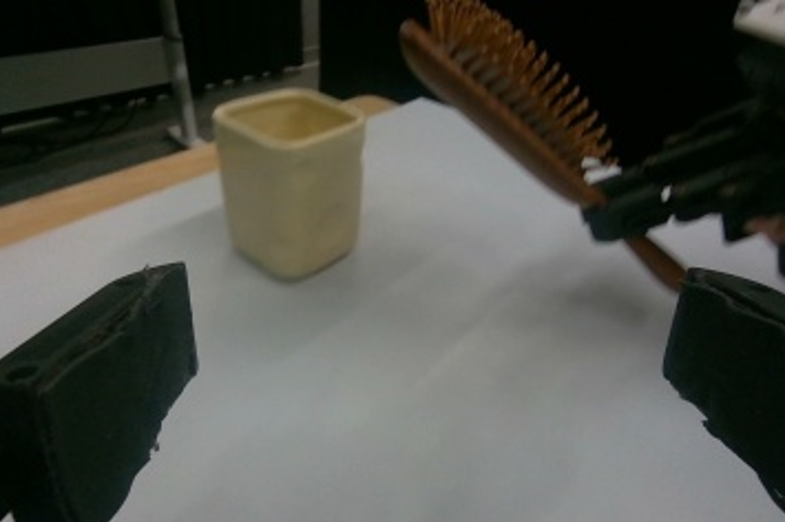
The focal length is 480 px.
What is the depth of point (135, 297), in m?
0.076
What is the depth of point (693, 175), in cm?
27.8
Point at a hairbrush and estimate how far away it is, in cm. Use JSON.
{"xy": [487, 71], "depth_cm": 22.8}
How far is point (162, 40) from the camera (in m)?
1.614
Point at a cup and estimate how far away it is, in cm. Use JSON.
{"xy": [310, 239], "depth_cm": 33.4}
